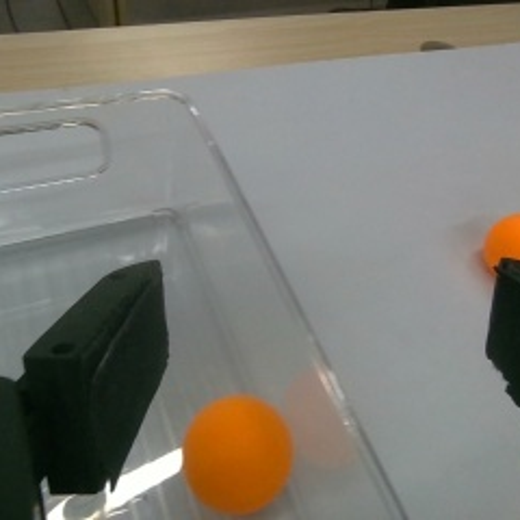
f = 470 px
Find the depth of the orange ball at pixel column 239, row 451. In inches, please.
6.4 inches
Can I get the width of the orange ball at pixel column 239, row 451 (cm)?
4.0 centimeters
